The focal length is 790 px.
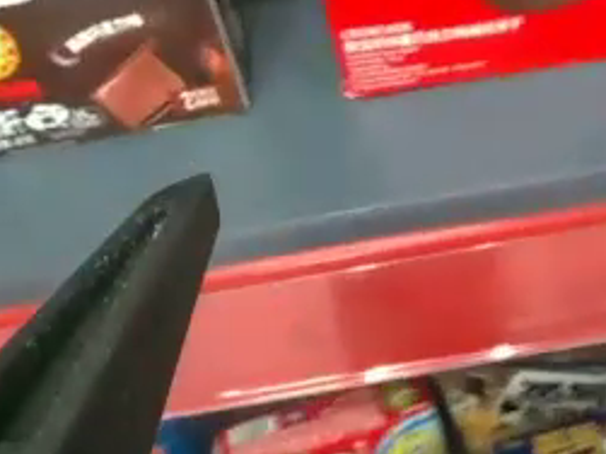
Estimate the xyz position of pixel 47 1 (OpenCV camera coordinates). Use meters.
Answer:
(-0.070, -0.064, 0.246)

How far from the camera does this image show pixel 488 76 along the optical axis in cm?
25.6

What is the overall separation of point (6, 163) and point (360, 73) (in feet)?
0.393

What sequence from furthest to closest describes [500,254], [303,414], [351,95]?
[303,414], [351,95], [500,254]

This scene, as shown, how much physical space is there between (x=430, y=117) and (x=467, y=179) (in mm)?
32

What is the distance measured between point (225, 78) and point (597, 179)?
0.395 feet

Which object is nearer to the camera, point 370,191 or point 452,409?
point 370,191

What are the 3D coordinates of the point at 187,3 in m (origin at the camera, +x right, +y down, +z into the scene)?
(-0.032, -0.065, 0.245)

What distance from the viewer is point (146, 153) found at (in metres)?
0.270

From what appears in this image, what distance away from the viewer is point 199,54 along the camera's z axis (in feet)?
0.843

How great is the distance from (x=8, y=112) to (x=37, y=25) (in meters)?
0.035

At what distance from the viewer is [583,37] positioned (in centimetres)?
24.5

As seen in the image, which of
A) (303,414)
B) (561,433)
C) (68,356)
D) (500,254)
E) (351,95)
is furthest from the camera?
(303,414)

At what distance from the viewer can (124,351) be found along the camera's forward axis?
0.096 meters

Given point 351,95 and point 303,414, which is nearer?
point 351,95

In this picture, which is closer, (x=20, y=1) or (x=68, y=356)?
(x=68, y=356)

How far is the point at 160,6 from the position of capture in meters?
0.246

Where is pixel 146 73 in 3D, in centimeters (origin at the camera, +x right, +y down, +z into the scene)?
(-4.7, -4.7, 26.1)

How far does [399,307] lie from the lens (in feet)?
0.719

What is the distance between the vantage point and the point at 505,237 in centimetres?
21.3

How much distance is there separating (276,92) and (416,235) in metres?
0.085

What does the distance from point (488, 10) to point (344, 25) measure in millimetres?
44

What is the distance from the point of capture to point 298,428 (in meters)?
0.518
